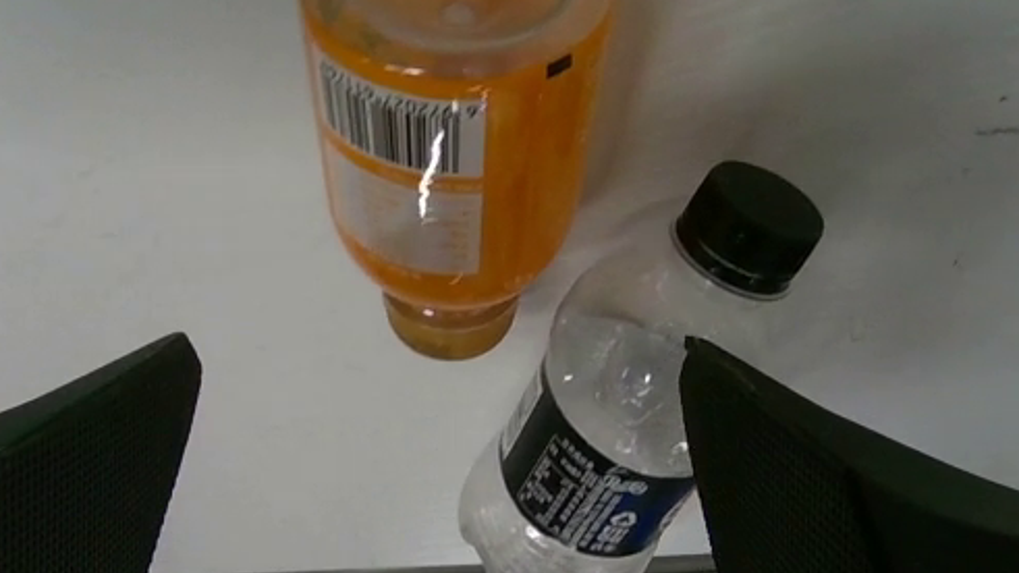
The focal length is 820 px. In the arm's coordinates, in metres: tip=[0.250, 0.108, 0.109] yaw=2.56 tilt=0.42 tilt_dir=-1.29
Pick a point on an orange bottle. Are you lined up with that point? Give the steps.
Orange bottle: pixel (455, 150)
Going straight down, the gripper lands at: (497, 250)
Gap right in the image: about -0.007 m
Gap up in the image: about 0.027 m
Image right, in the arm's axes = (cos(yaw), sin(yaw)) = (cos(2.56), sin(2.56)) = (-0.836, 0.549)
Image up, in the arm's axes = (-sin(yaw), cos(yaw)) = (-0.549, -0.836)
Move = gap right * image right + gap up * image up = -0.007 * (-0.836, 0.549) + 0.027 * (-0.549, -0.836) = (-0.009, -0.026) m
Target = tip + move = (0.250, 0.108) + (-0.009, -0.026) = (0.241, 0.082) m
Length of the move = sqrt((-0.009)^2 + (-0.026)^2) = 0.028 m
Lined up (within 0.02 m)? 0.028 >= 0.02, so no
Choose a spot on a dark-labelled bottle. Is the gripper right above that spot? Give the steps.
Dark-labelled bottle: pixel (617, 449)
Going straight down, the gripper lands at: (497, 250)
Gap right in the image: about 0.032 m
Gap up in the image: about -0.058 m
Image right, in the arm's axes = (cos(yaw), sin(yaw)) = (cos(2.56), sin(2.56)) = (-0.836, 0.549)
Image up, in the arm's axes = (-sin(yaw), cos(yaw)) = (-0.549, -0.836)
Move = gap right * image right + gap up * image up = 0.032 * (-0.836, 0.549) + (-0.058) * (-0.549, -0.836) = (0.005, 0.066) m
Target = tip + move = (0.250, 0.108) + (0.005, 0.066) = (0.255, 0.174) m
Length of the move = sqrt(0.005^2 + 0.066^2) = 0.066 m
Lined up (within 0.02 m)? 0.066 >= 0.02, so no
